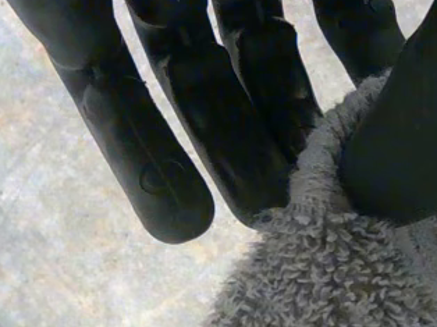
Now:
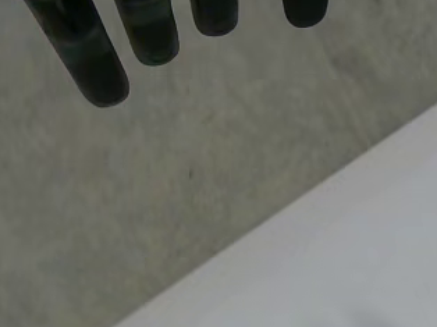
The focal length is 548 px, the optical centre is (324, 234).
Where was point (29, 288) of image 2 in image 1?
out of view
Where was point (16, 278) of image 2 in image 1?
out of view
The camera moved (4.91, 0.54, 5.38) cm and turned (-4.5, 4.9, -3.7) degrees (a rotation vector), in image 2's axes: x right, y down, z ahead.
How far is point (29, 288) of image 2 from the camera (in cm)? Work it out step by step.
Match in image 1: out of view, so can't triangulate
Depth by eye ~ 63.2 cm
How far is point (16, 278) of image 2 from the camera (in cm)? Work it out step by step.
Match in image 1: out of view, so can't triangulate
Depth by eye ~ 62.5 cm
